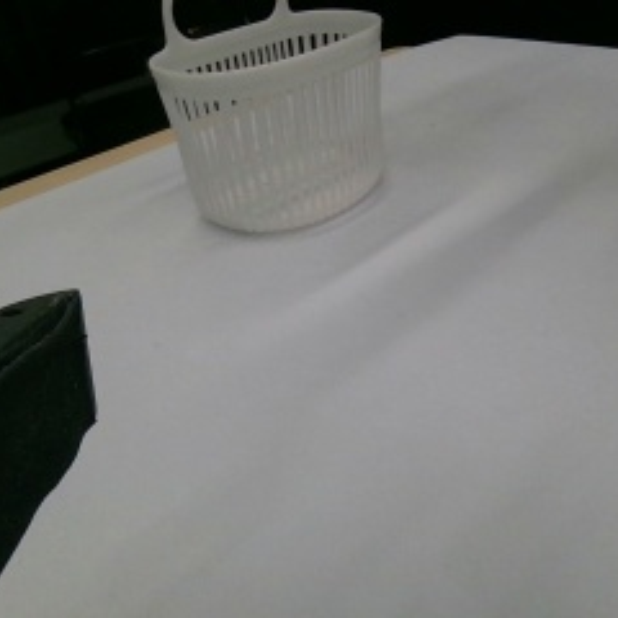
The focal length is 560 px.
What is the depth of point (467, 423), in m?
0.204
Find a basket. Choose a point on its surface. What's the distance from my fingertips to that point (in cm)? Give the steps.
Where the fingertips would meet: at (372, 346), depth: about 11.4 cm
Basket: at (269, 86), depth: about 27.9 cm
Ahead = object depth - fingertip depth = 27.9 - 11.4 = 16.5 cm
Right of the fingertips: about -3.7 cm
Down from the fingertips: about -11.9 cm
Total distance = sqrt(ahead^2 + right^2 + down^2) = sqrt(16.5^2 + (-3.7)^2 + (-11.9)^2) = 20.7 cm
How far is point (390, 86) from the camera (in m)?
0.556
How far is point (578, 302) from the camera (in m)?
0.254
